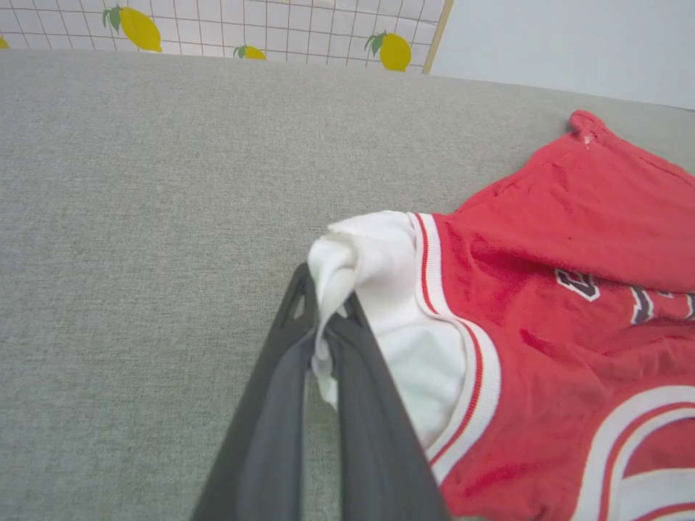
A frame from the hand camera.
**Question:** Estimate depth: the tabletop at (61, 218). (Unit: millimetres) Answer in a sentence.
**Answer:** The camera is 183mm from the tabletop at (61, 218).

**Question:** Estimate depth: the point at (576, 74). (Unit: millimetres) Answer in a sentence.
**Answer:** The camera is 1162mm from the point at (576, 74).

**Question:** Estimate depth: the red jersey-style garment at (568, 289). (Unit: millimetres) Answer in a sentence.
**Answer:** The camera is 215mm from the red jersey-style garment at (568, 289).

